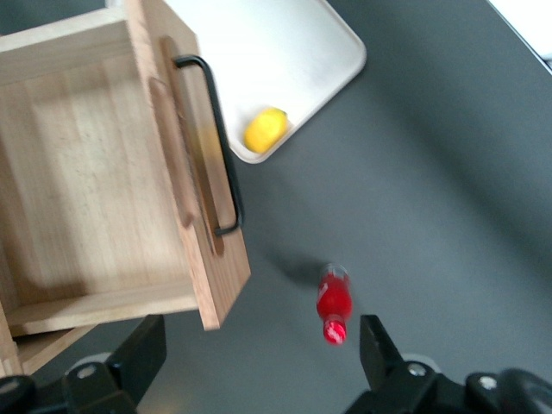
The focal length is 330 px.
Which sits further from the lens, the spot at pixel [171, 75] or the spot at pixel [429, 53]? Looking at the spot at pixel [429, 53] and the spot at pixel [171, 75], the one further back is the spot at pixel [429, 53].
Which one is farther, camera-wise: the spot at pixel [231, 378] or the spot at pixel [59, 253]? Of the spot at pixel [231, 378] and the spot at pixel [59, 253], the one sitting further away is the spot at pixel [231, 378].
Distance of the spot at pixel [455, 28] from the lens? The estimated depth of the spot at pixel [455, 28] from the camera is 50.2 centimeters.
